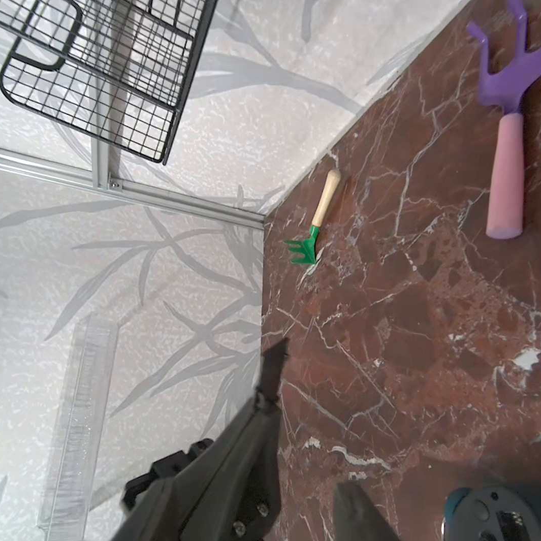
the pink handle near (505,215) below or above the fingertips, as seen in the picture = Above.
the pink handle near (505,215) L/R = Right.
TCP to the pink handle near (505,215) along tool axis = 0.23 m.
